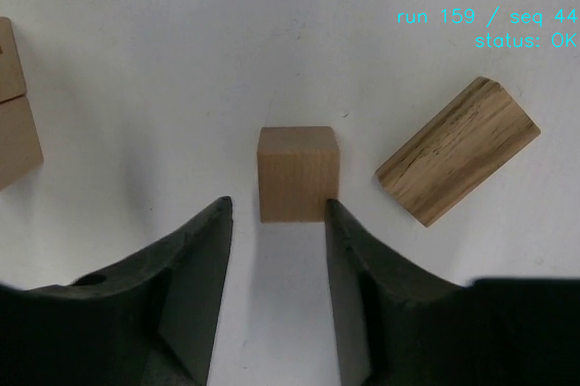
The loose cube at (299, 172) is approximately 1.2 in in width.
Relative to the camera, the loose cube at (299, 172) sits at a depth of 5.8 in.
